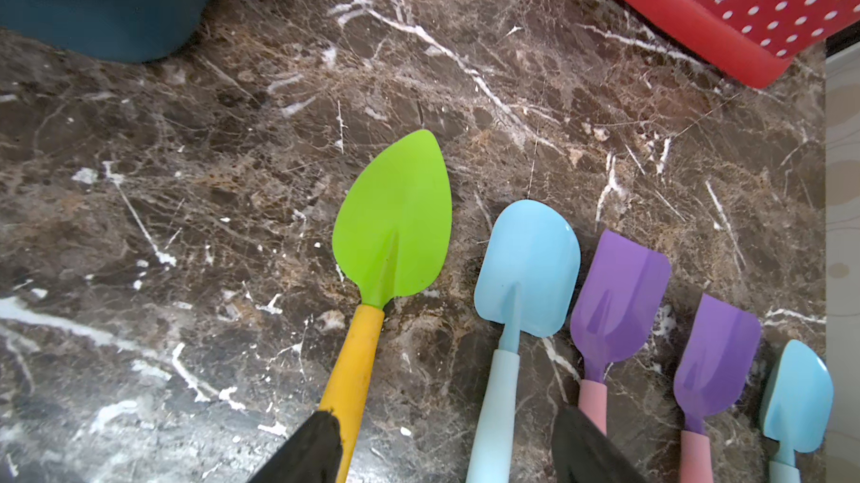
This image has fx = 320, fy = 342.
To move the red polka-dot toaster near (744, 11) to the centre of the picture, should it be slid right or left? left
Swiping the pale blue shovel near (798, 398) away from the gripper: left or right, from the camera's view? right
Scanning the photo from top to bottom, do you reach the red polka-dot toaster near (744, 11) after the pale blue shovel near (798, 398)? no
